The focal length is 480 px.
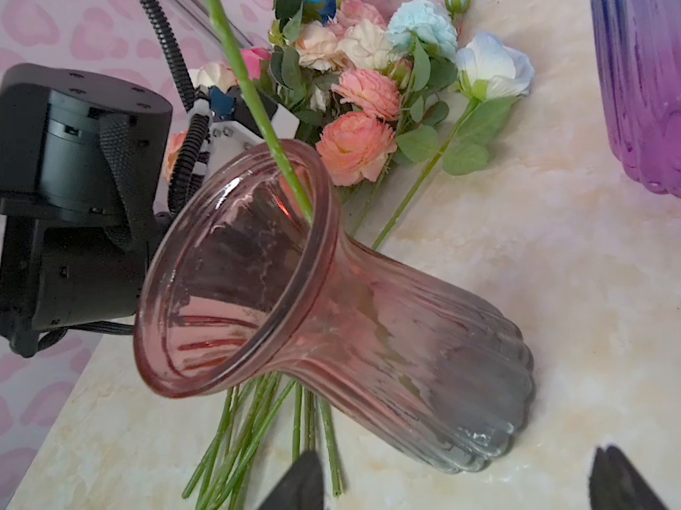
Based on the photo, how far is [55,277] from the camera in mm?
279

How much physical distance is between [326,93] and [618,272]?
0.378 metres

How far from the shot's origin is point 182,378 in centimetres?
18.4

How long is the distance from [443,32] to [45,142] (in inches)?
13.66

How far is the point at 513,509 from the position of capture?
28.8cm

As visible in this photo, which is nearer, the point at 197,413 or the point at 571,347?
the point at 571,347

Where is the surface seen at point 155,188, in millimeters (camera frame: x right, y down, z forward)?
(-94, -35, 283)

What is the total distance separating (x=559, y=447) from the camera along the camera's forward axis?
0.281m

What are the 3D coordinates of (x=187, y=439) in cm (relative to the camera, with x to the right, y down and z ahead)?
(-13.7, 16.2, 52.6)

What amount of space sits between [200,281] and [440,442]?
0.147m

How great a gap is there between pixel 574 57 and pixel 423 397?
0.325m

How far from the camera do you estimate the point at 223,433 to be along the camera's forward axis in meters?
0.486

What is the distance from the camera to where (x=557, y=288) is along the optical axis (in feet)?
1.048

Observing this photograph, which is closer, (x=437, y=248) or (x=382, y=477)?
(x=382, y=477)

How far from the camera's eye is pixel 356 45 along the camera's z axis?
0.524 meters

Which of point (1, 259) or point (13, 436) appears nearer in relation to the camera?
point (1, 259)

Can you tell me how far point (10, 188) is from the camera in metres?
0.263

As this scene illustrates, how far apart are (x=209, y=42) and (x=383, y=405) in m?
0.791

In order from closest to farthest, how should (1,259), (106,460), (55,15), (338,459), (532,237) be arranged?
(1,259)
(532,237)
(338,459)
(106,460)
(55,15)

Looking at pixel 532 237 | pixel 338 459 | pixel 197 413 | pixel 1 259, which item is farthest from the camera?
pixel 197 413

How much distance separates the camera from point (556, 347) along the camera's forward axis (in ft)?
0.999

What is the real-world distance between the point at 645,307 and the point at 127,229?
1.005 ft

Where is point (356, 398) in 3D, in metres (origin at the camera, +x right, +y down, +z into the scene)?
(0.010, 0.061, 0.233)
